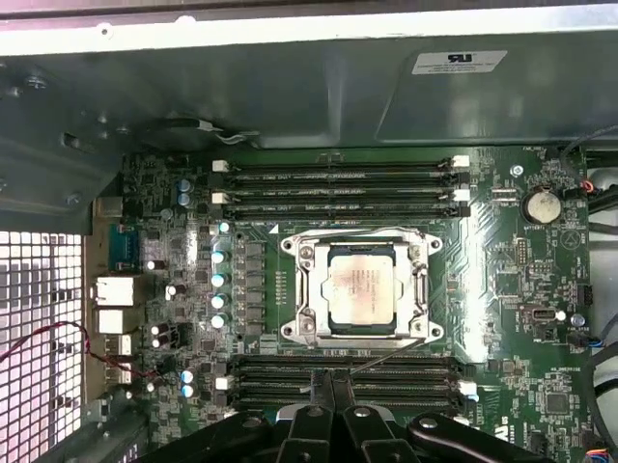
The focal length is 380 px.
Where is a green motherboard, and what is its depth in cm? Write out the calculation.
Pixel: (503, 275)
Edges: (147, 304), (589, 304)
Apparent size = 589 - 147 = 442 px
Real size ≈ 28.8 cm
Distance from the camera = focal length × real size / apparent size = 380 × 28.8 / 442 = 24.8 cm
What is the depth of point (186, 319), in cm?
25.5
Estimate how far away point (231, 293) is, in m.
0.251
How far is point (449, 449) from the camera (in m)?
0.097
